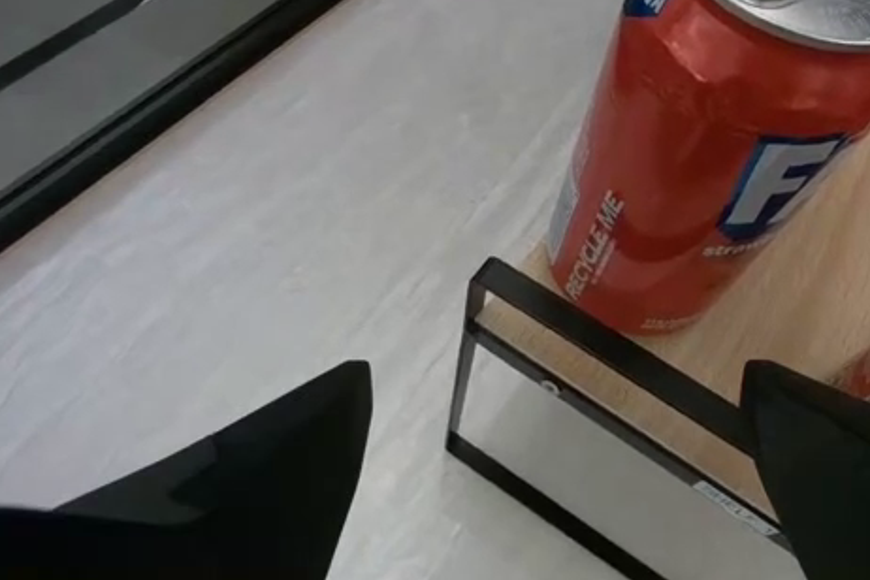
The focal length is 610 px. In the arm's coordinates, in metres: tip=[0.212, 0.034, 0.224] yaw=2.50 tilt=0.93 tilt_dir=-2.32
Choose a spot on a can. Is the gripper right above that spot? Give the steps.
Can: at (773, 21)
Where the gripper would land: (452, 565)
Offset right in the picture ≈ 0.038 m
Offset up in the picture ≈ 0.061 m
Picture right, in the arm's axes = (cos(yaw), sin(yaw)) = (cos(2.50), sin(2.50)) = (-0.801, 0.598)
Picture up, in the arm's axes = (-sin(yaw), cos(yaw)) = (-0.598, -0.801)
Move = offset right * picture right + offset up * picture up = 0.038 * (-0.801, 0.598) + 0.061 * (-0.598, -0.801) = (-0.067, -0.026) m
Target = tip + move = (0.212, 0.034) + (-0.067, -0.026) = (0.145, 0.008) m
Length of the move = sqrt((-0.067)^2 + (-0.026)^2) = 0.072 m
Lined up (within 0.02 m)? 0.072 >= 0.02, so no
